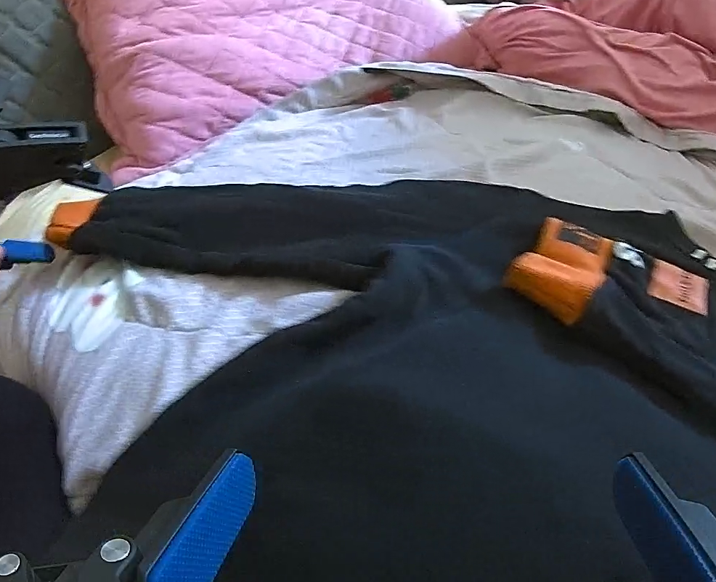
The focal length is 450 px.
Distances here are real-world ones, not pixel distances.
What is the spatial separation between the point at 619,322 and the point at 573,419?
66 mm

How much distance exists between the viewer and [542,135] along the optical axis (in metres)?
0.470

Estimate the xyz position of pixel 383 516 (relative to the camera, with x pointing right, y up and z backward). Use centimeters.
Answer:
(0.7, -8.3, -14.9)

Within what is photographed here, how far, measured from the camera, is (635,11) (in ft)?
1.772

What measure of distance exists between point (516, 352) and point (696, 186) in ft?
1.171

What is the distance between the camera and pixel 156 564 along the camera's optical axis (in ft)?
0.219

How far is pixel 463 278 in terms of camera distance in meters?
0.261

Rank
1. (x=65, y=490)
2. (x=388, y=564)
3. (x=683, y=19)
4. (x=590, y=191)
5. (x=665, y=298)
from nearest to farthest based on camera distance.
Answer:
(x=388, y=564) < (x=65, y=490) < (x=665, y=298) < (x=590, y=191) < (x=683, y=19)

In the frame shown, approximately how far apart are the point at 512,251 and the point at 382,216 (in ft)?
0.309

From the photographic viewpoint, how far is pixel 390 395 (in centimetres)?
18.8

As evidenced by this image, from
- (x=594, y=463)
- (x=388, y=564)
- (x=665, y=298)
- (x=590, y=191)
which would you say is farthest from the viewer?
(x=590, y=191)

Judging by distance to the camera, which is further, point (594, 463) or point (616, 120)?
point (616, 120)

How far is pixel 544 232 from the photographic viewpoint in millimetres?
286

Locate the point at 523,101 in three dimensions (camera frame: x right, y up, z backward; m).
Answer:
(0.209, 0.258, -0.527)

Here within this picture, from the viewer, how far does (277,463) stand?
168mm

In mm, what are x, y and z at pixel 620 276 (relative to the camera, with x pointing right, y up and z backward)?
(165, 12, -248)

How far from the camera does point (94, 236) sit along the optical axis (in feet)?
1.012

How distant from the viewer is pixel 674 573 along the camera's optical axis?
0.058 metres

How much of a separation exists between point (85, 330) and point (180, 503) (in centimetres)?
23.6

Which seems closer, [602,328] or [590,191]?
[602,328]

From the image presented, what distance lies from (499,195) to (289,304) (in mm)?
188

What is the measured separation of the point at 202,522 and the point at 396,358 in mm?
137
